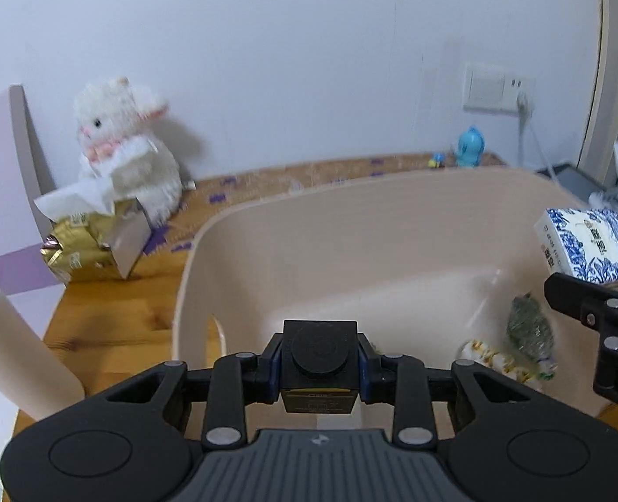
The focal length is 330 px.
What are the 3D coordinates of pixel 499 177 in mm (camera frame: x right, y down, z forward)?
(169, -67, 252)

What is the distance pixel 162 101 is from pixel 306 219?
0.301m

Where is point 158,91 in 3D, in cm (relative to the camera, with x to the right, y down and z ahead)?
(-24.3, -25.7, 44.0)

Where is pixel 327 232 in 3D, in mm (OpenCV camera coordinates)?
(14, -15, 254)

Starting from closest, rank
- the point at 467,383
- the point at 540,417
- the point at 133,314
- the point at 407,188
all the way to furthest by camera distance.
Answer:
1. the point at 540,417
2. the point at 467,383
3. the point at 407,188
4. the point at 133,314

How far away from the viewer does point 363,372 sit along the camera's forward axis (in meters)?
0.107

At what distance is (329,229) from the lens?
253 millimetres

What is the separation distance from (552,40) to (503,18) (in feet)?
0.469

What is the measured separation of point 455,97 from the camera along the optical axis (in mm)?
504

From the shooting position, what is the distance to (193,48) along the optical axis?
40.8 cm

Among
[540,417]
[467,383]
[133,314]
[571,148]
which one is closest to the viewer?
[540,417]

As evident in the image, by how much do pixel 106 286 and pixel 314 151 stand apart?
1.290ft

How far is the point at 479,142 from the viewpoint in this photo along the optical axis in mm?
472

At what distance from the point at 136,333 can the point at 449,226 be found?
0.323 meters

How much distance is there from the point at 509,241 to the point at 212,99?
462 mm

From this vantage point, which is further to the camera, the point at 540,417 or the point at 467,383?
the point at 467,383

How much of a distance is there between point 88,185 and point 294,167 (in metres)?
0.333

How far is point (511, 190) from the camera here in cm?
25.6

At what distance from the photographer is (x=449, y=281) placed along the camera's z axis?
0.990 ft

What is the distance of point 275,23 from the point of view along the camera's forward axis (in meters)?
0.403

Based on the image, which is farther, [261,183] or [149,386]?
[261,183]

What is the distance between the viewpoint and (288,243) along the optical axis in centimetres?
25.1
